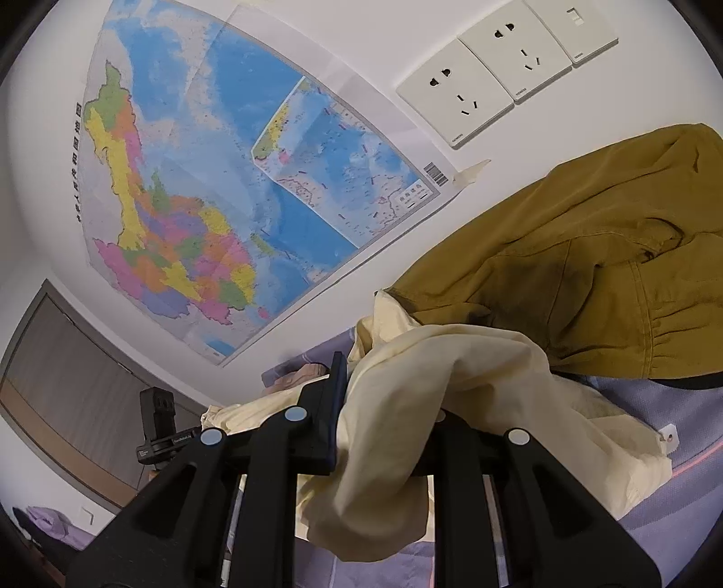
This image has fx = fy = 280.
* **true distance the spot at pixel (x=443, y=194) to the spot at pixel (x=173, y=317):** 77.3 cm
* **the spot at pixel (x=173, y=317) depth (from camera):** 68.0 cm
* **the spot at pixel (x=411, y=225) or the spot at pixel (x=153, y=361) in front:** the spot at pixel (x=411, y=225)
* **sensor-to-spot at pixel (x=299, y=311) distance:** 50.4 cm
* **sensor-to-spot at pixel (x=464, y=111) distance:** 21.3 cm
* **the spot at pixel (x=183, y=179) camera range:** 33.0 cm
